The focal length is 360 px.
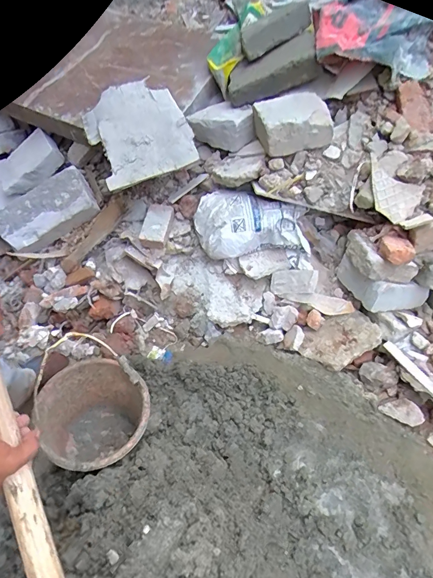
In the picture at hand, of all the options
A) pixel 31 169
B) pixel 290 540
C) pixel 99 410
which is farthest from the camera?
pixel 31 169

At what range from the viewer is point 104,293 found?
1192 millimetres

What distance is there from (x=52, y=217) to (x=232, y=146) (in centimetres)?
64.5

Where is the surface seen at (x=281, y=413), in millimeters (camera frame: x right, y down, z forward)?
(181, 345, 1009)

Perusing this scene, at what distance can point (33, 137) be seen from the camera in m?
1.345

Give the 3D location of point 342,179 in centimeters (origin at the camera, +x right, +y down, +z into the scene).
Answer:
(36.0, -31.4, 103.8)

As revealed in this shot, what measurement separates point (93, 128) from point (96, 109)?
0.073 meters

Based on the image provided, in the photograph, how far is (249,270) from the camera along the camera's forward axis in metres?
1.148

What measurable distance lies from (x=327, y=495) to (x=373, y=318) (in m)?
0.503

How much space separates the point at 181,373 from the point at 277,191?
0.600 meters

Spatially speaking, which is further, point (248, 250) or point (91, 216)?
point (91, 216)

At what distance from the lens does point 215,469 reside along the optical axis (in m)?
0.858

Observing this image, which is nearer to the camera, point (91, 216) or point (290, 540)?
point (290, 540)

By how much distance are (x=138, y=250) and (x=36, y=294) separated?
0.380 meters

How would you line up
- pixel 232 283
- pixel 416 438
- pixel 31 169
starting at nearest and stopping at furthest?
pixel 416 438
pixel 232 283
pixel 31 169

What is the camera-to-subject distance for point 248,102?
1.122 meters

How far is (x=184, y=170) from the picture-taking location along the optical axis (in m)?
1.249

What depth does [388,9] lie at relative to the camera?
112.0 cm

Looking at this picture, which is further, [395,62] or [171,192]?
[171,192]

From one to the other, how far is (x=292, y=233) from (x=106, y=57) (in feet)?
3.128

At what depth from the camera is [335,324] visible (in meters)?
1.125

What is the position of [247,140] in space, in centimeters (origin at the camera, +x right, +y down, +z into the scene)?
(9.9, -47.5, 116.1)

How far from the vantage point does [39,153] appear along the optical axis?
1318 mm
